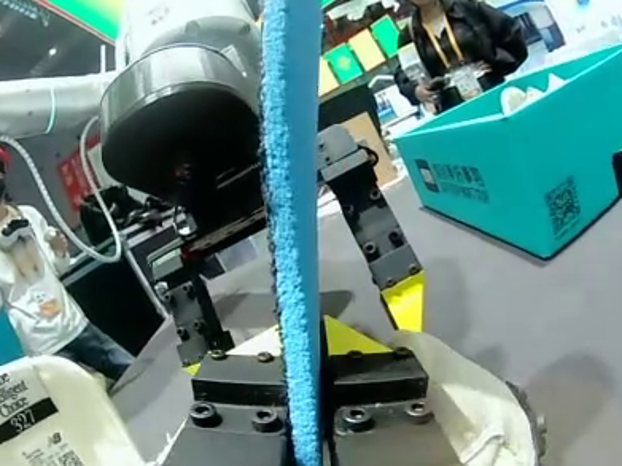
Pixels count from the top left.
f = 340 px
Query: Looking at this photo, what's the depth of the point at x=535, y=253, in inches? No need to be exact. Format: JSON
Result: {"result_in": 11}
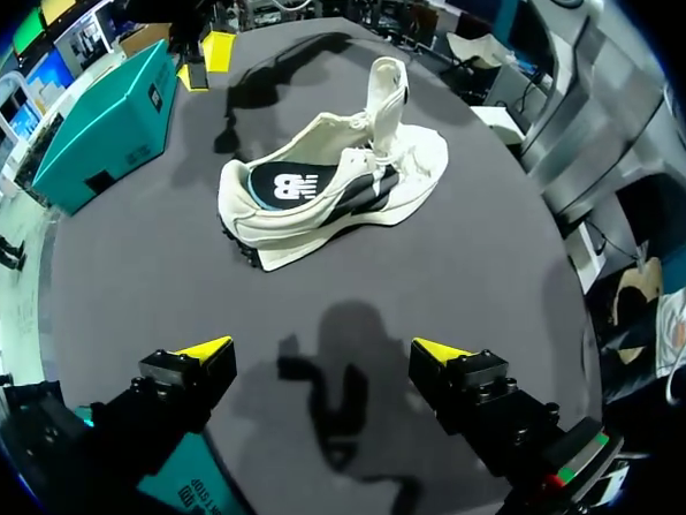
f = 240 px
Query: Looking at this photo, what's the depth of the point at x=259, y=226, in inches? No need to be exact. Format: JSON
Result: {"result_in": 8}
